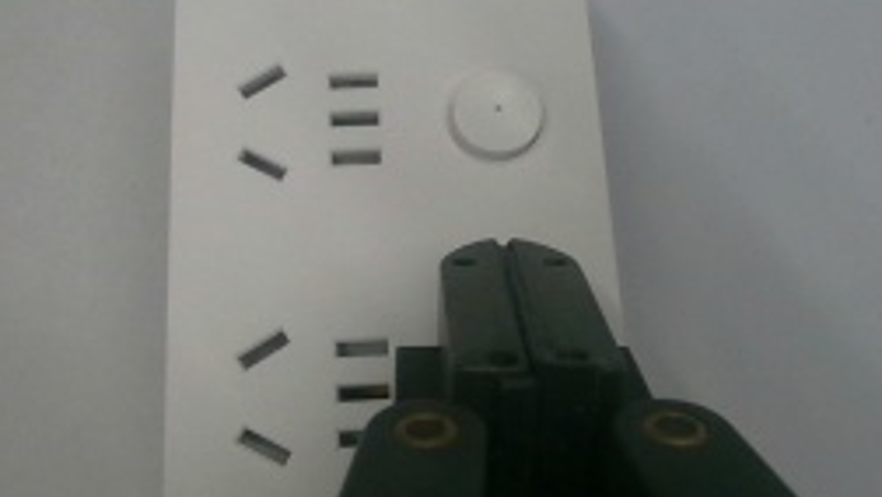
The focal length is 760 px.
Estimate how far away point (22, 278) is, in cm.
14.1
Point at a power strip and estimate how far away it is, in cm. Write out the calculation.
Location: (386, 113)
Endpoints: (173, 206), (607, 206)
Span in pixels = 607 - 173 = 434 px
Real span ≈ 6.5 cm
Distance = focal length × real span / span in pixels = 760 × 6.5 / 434 = 11.4 cm
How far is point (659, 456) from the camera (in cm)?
6.7
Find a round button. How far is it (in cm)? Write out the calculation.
Location: (495, 103)
Endpoints: (497, 71), (497, 159)
Span in pixels = 159 - 71 = 88 px
Real span ≈ 1.4 cm
Distance = focal length × real span / span in pixels = 760 × 1.4 / 88 = 12.1 cm
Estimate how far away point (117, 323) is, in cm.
14.0
